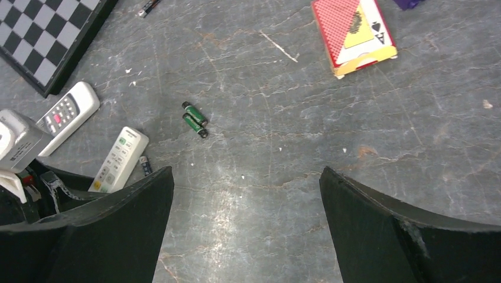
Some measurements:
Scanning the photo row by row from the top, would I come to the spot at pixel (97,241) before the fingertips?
No

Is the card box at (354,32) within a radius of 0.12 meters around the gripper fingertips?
No

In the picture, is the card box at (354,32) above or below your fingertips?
Above

